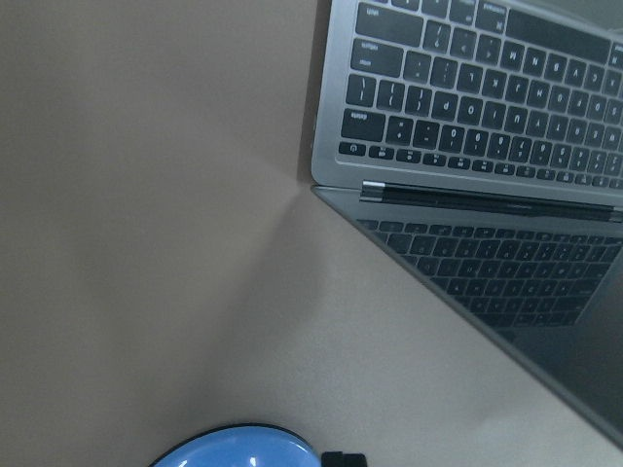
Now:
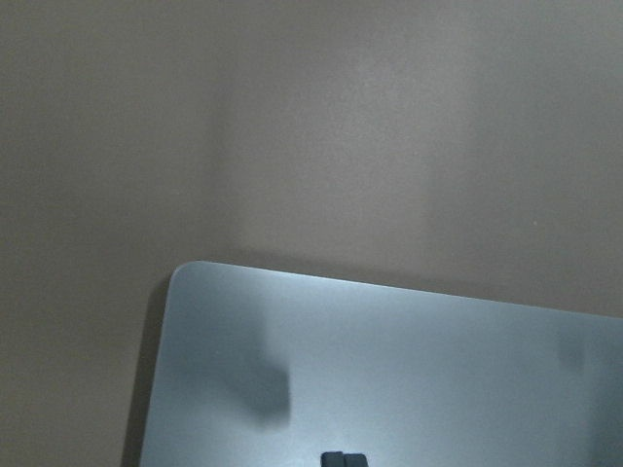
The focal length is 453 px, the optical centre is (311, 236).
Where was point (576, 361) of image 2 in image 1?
out of view
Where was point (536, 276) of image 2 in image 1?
out of view
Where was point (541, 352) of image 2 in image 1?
out of view
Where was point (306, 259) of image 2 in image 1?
out of view
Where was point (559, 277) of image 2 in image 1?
out of view
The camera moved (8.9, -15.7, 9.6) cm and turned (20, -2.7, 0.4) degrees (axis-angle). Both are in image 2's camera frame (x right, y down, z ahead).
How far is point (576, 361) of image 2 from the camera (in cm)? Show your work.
Match in image 1: out of view, so can't triangulate
Estimated depth: about 24.1 cm
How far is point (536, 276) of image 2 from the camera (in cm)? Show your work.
Match in image 1: out of view, so can't triangulate
Estimated depth: about 24.7 cm
